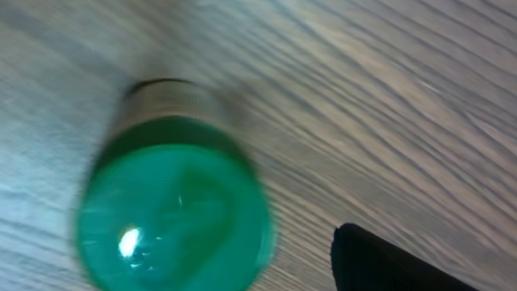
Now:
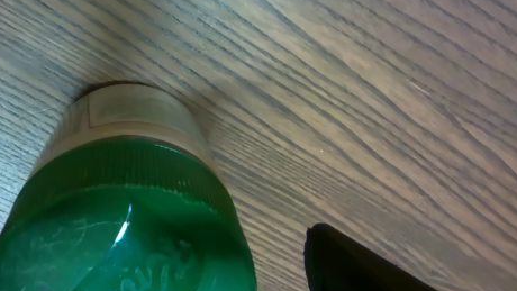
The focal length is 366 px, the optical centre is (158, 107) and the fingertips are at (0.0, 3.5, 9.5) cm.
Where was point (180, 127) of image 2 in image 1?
[216, 115]
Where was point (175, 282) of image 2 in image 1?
[215, 225]
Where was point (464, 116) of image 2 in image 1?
[475, 113]
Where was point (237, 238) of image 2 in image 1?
[257, 190]
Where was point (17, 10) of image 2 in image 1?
[83, 22]
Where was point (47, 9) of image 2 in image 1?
[106, 21]
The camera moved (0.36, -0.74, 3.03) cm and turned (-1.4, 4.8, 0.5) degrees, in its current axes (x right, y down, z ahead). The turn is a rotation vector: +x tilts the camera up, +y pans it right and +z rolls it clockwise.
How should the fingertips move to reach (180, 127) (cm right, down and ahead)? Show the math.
Match in image 1: (216, 115)
Lens distortion: small
With the camera's turn undone = (216, 115) rotated by (1.4, -4.8, -0.5) degrees = (185, 106)
Parallax in y = 106 - 127 = -21 px
Pixels from centre = 106 - 107 = -1 px
Depth = (focal length × move down - pixels from centre × move ahead) / parallax = (366 × (-0.74) - (-1) × 3.03) / (-21) = (-270.84 - (-3.03)) / (-21) = -267.81 / (-21) = 12.8 cm
Right of the camera = (x - centre x) × depth / focal length = (180 - 158) × 12.8 / 366 = 0.8 cm
Down from the camera = (y - centre y) × depth / focal length = (127 - 107) × 12.8 / 366 = 0.7 cm
Offset = (right, down, depth) - fingertips = (0.8, 0.7, 12.8) - (0.0, 3.5, 9.5) = (0.8, -2.8, 3.3) cm
Between the fingers? no
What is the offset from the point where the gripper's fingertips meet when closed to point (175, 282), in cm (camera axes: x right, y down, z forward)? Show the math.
Match in image 1: (215, 225)
Lens distortion: small
With the camera's turn undone = (215, 225) rotated by (1.4, -4.8, -0.5) degrees = (185, 214)
Parallax in y = 214 - 282 = -68 px
Pixels from centre = 214 - 107 = 107 px
Depth = (focal length × move down - pixels from centre × move ahead) / parallax = (366 × (-0.74) - 107 × 3.03) / (-68) = (-270.84 - 324.21) / (-68) = -595.05 / (-68) = 8.8 cm
Right of the camera = (x - centre x) × depth / focal length = (175 - 158) × 8.8 / 366 = 0.4 cm
Down from the camera = (y - centre y) × depth / focal length = (282 - 107) × 8.8 / 366 = 4.2 cm
Offset = (right, down, depth) - fingertips = (0.4, 4.2, 8.8) - (0.0, 3.5, 9.5) = (0.4, 0.7, -0.7) cm
Between the fingers? yes
